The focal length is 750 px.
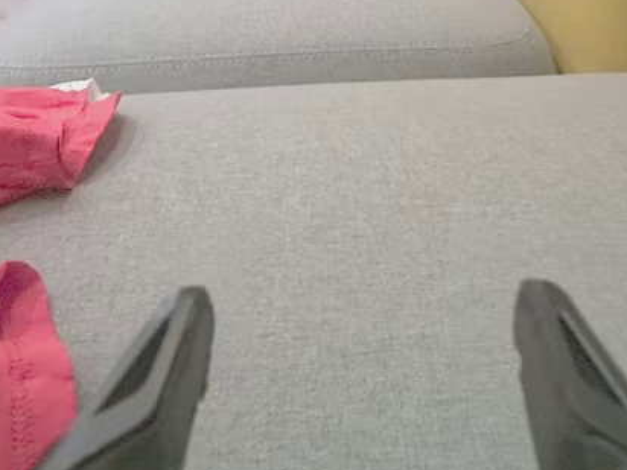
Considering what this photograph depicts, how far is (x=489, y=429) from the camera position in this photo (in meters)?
0.223

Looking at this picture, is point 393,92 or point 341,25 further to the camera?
point 341,25

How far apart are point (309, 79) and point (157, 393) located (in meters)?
0.616

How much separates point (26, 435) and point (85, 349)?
4.7cm

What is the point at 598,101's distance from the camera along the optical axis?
1.425 feet

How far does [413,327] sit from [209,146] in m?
0.174

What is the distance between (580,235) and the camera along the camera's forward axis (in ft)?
0.995

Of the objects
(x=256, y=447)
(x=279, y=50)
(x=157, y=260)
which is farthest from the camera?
(x=279, y=50)

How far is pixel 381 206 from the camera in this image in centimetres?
32.7

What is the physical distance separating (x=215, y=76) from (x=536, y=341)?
2.015 ft

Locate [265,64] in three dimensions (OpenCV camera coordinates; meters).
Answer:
(-0.042, -0.152, 0.674)

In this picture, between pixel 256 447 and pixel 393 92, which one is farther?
pixel 393 92

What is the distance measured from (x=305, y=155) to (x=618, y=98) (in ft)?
0.663

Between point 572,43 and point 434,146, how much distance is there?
39.1 cm

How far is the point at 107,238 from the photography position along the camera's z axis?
0.314m

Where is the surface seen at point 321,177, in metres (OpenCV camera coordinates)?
(0.004, -0.027, 0.354)

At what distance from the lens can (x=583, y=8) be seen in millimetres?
676

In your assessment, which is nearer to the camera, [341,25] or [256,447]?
[256,447]

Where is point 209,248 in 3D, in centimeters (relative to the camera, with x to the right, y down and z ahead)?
(-4.2, 0.6, 30.4)

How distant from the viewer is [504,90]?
0.458 meters

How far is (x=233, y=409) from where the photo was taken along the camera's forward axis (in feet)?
0.766

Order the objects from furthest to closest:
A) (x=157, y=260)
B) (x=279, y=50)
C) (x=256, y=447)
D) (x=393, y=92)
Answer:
(x=279, y=50) → (x=393, y=92) → (x=157, y=260) → (x=256, y=447)

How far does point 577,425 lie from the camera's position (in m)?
0.080
